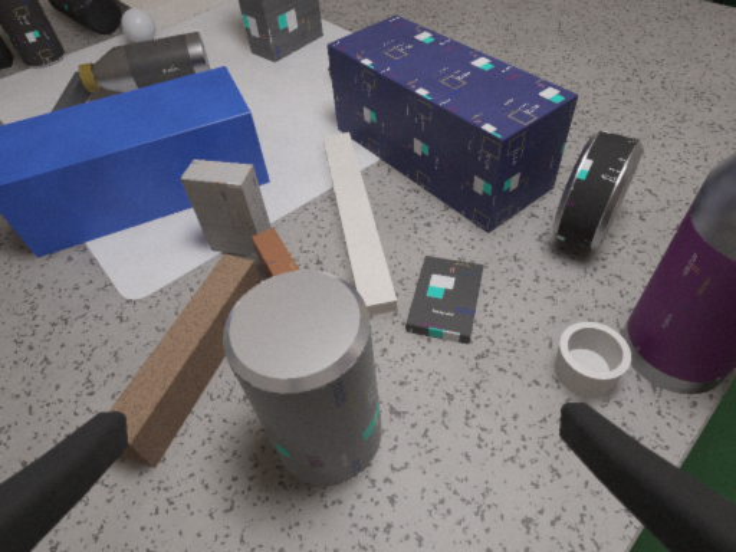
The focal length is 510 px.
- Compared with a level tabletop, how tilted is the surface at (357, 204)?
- 0 deg
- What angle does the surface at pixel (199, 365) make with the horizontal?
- 90 deg
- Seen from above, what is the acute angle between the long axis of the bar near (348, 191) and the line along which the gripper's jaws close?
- 81 deg
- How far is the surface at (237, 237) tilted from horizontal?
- 90 deg
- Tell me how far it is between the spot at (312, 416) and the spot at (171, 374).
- 0.127m
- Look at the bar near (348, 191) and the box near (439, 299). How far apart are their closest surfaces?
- 0.010m
